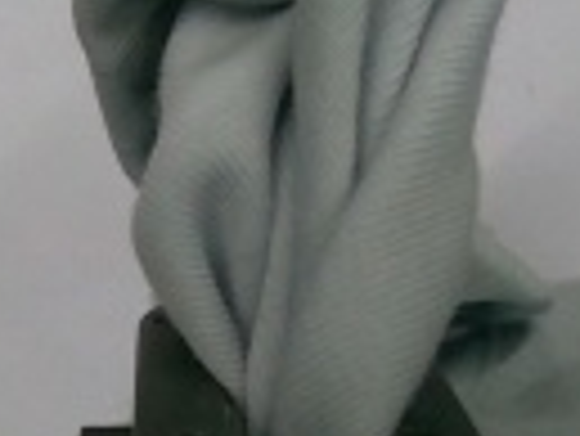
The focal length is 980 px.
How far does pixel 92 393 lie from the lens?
322mm

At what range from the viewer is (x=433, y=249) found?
3.31 inches

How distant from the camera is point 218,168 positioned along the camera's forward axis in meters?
0.089

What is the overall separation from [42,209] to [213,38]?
257mm

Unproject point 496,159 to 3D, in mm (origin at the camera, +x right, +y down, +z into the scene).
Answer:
(71, -19, 358)

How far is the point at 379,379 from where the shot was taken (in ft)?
0.274

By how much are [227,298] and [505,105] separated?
0.287 m

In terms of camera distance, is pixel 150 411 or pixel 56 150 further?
pixel 56 150

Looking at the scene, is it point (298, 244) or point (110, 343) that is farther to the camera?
point (110, 343)

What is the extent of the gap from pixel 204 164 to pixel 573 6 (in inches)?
12.47

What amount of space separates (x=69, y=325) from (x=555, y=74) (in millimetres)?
194

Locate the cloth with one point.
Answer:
[312,231]

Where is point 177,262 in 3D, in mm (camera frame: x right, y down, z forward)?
(-11, 4, 91)

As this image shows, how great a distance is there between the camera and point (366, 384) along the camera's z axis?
8.3cm

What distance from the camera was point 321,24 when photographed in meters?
0.082

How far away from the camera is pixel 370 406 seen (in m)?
0.083

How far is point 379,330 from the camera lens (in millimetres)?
83
